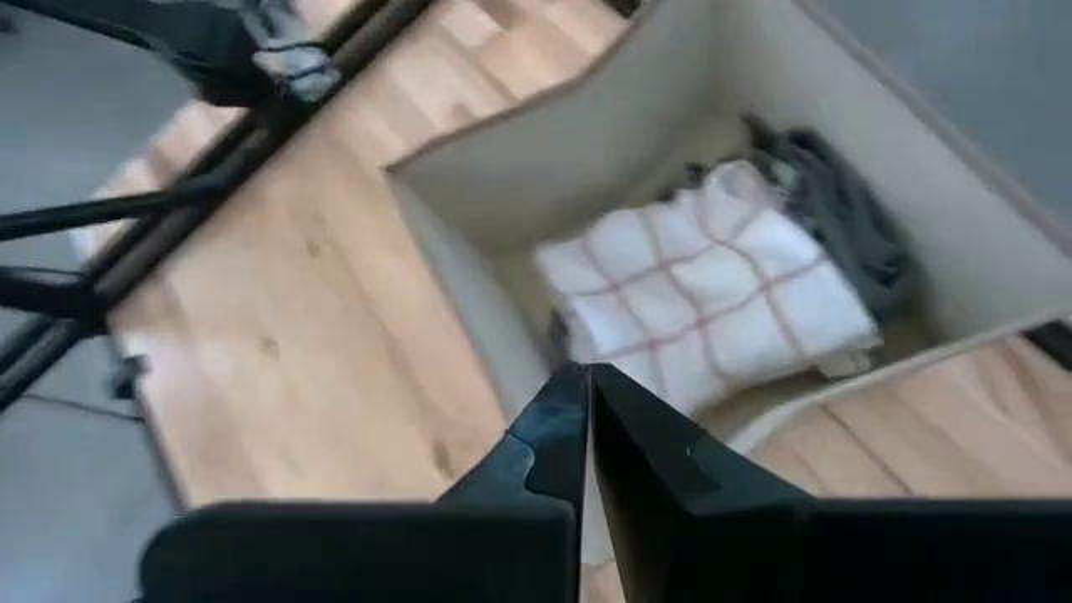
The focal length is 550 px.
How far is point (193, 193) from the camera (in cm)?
67.1
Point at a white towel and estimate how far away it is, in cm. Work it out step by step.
Location: (706, 298)
Edge pixels: (570, 341), (819, 247)
Size in pixels = √((819 - 570)² + (341 - 247)²) = 266 px
True size ≈ 20.1 cm
Depth = focal length × true size / size in pixels = 550 × 20.1 / 266 = 41.6 cm
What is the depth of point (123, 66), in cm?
201.0
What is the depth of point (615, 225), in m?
0.463
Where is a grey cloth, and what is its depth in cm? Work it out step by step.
Location: (831, 203)
Edge pixels: (763, 122), (911, 299)
Size in pixels = √((911 - 763)² + (299 - 122)²) = 231 px
True size ≈ 17.7 cm
Depth = focal length × true size / size in pixels = 550 × 17.7 / 231 = 42.1 cm
